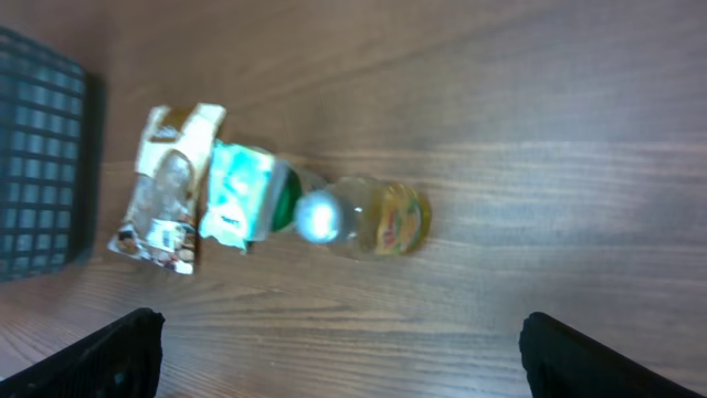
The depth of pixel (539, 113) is 30.4 cm.
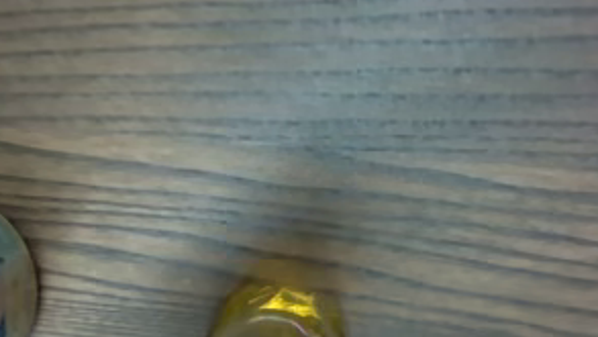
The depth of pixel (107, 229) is 22.1 cm.
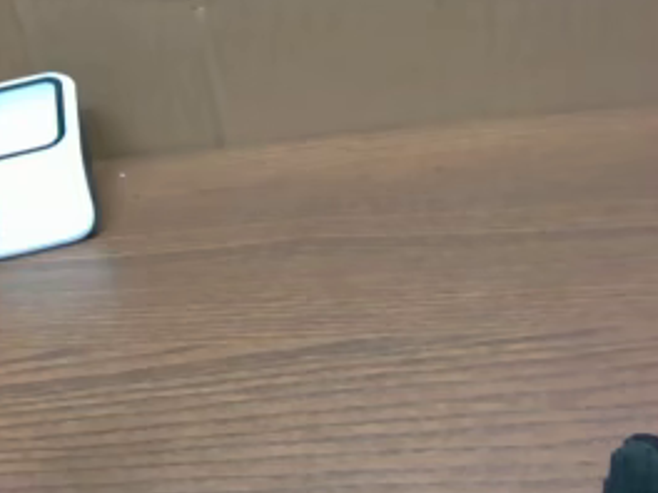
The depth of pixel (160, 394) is 39.6 cm.
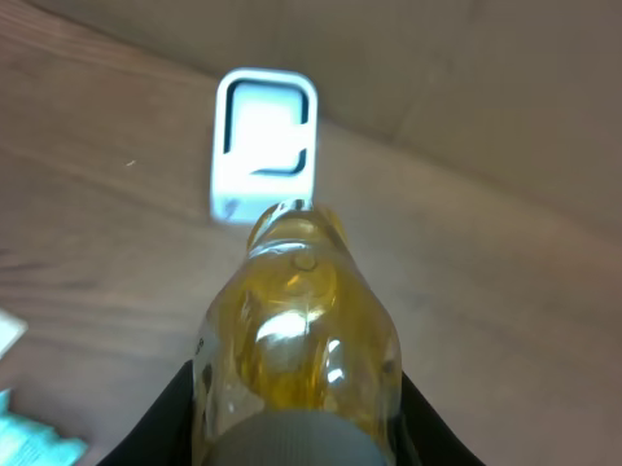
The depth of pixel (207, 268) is 39.0 cm.
